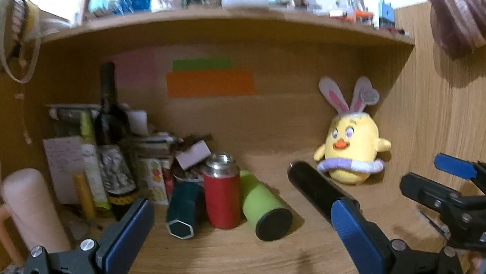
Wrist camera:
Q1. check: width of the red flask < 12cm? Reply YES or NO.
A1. YES

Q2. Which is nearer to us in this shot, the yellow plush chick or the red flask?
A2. red flask

